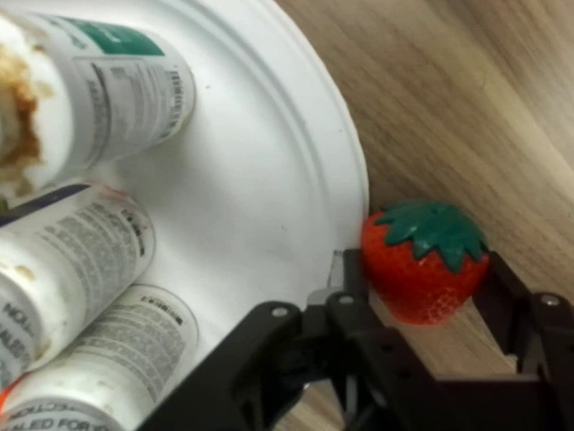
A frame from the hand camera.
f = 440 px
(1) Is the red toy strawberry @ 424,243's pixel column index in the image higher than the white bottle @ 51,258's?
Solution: Yes
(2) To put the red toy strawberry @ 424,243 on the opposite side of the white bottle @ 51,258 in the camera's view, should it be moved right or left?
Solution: Left
